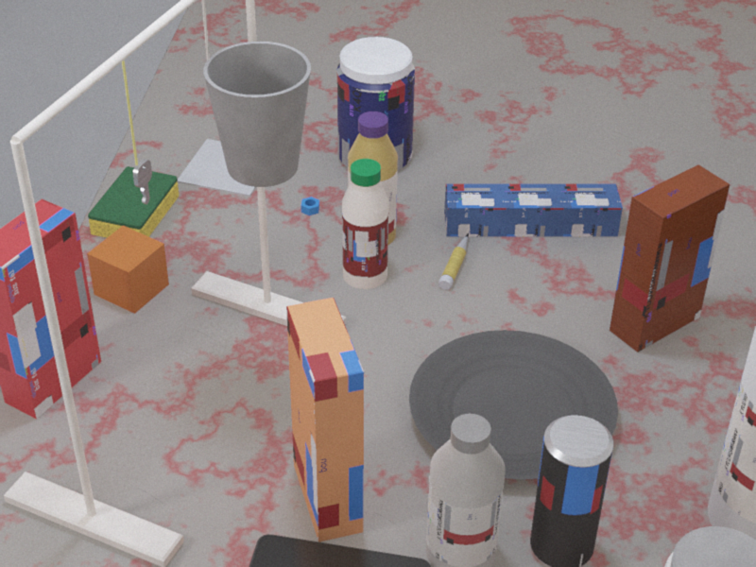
How far from the camera would you say the cube near (128,268) is? (Unit: metres)
Answer:
1.27 metres.
Let me know how far beyond point (385,257) point (82,115) sits along the viewing direction. (Unit: metres)
Answer:
1.74 metres.
depth from camera for the can near (570,490)
(Unit: metres)
Answer:
1.00 metres.
At what distance from the camera does the box near (667,256) appear? (Unit: metres)
Answer:
1.20 metres.
